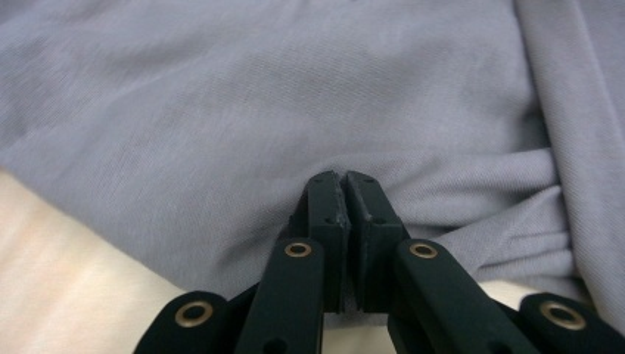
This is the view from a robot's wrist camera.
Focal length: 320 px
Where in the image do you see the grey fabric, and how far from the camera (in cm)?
(295, 111), 11.8 cm
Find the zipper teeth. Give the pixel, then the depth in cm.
I don't see any zipper teeth in this image.
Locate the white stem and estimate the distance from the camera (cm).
The camera can't see the white stem from here.
